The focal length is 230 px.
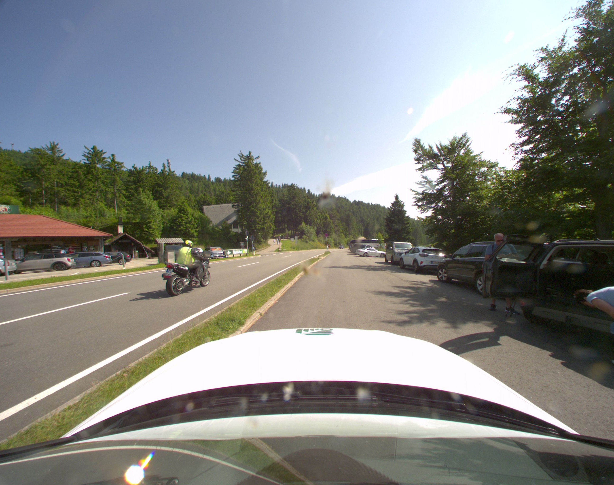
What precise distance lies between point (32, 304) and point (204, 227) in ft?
137

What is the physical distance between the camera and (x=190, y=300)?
6328mm

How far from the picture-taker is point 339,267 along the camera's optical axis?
1514 centimetres

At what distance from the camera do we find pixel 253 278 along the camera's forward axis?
399 inches

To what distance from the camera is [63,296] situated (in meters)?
6.73

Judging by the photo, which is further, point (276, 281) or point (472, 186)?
point (472, 186)

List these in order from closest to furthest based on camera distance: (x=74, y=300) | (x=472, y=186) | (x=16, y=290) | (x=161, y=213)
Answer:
(x=74, y=300)
(x=16, y=290)
(x=472, y=186)
(x=161, y=213)

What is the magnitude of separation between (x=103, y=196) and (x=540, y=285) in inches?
3103

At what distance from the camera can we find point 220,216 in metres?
74.9

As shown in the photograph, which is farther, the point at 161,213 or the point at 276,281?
the point at 161,213

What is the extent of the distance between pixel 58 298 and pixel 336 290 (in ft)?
26.4

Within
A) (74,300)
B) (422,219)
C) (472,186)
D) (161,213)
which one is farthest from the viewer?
(161,213)

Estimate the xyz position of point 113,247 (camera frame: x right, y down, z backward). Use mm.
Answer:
(-27510, 918, -32009)

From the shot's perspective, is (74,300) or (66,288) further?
(66,288)

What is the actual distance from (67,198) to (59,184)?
1196 centimetres

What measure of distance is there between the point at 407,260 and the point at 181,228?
3896 cm

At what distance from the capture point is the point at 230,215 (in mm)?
73912

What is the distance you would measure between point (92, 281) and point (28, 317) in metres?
5.55

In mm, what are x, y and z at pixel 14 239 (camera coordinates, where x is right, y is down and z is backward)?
(-31131, -186, -24130)

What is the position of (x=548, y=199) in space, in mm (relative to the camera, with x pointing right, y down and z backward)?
(10792, -1867, -10444)

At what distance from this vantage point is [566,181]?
696 cm

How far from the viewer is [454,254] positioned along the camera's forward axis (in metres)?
9.00

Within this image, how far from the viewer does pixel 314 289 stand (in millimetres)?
7679
